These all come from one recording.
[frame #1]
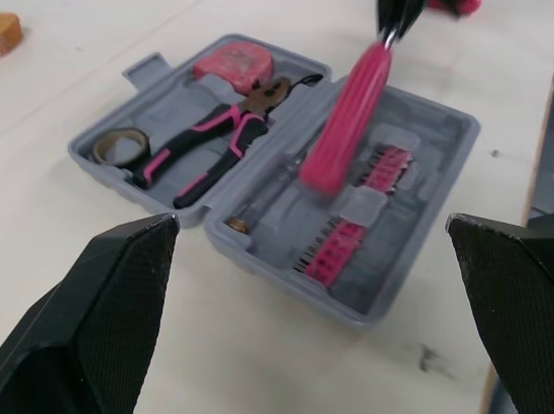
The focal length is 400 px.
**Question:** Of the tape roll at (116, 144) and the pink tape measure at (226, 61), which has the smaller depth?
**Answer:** the tape roll

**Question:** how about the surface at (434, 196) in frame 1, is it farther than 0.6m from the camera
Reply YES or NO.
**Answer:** NO

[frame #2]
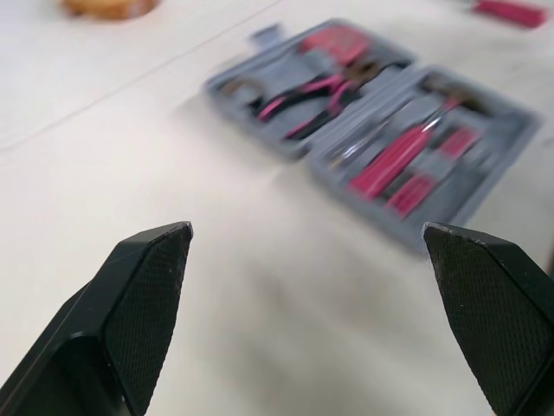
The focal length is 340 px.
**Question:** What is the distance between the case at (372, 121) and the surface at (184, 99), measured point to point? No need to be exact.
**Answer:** around 0.17m

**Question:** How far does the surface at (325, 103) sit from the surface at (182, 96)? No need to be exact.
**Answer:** around 0.13m

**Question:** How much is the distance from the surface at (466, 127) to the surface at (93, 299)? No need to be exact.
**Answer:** around 0.32m

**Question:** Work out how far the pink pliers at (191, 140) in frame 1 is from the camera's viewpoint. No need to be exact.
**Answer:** around 0.29m

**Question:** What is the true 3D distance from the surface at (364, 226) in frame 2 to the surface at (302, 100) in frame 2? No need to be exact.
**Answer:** around 0.14m

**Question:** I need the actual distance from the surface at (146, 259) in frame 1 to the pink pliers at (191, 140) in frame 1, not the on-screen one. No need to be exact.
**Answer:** around 0.22m

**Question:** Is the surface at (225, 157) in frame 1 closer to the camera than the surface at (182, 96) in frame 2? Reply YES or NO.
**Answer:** YES

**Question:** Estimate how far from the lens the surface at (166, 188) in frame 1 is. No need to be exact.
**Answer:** around 0.27m

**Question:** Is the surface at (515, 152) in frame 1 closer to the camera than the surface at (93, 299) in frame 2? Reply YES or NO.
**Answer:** NO

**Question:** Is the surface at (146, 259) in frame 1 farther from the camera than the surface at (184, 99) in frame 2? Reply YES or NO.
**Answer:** NO

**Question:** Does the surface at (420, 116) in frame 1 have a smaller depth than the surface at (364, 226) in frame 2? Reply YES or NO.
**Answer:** NO

